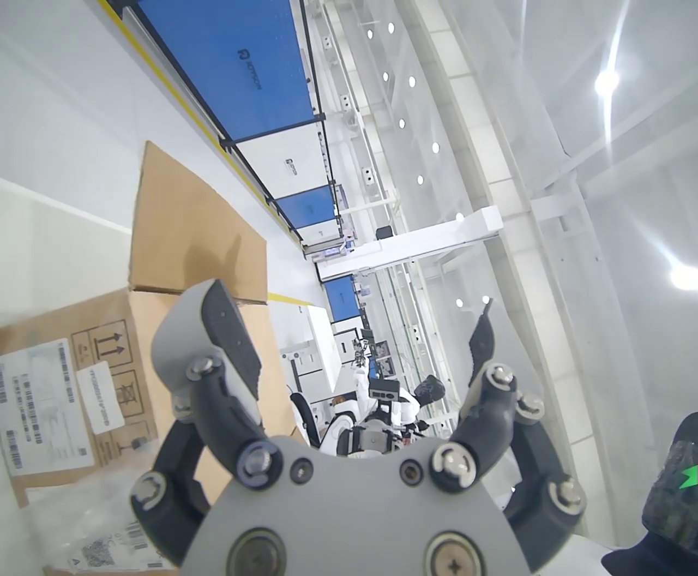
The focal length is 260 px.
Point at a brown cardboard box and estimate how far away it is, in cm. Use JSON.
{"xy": [190, 239], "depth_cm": 25.1}
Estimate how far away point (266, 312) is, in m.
0.48
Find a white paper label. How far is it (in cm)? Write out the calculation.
Location: (98, 390)
Opposite edges: (90, 366), (109, 430)
Size in pixels = √((109 − 90)² + (430 − 366)²) = 67 px
Real size ≈ 4.9 cm
Distance from the camera = focal length × real size ÷ size in pixels = 260 × 4.9 ÷ 67 = 19.0 cm
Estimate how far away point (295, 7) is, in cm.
167.7
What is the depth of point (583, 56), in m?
3.08
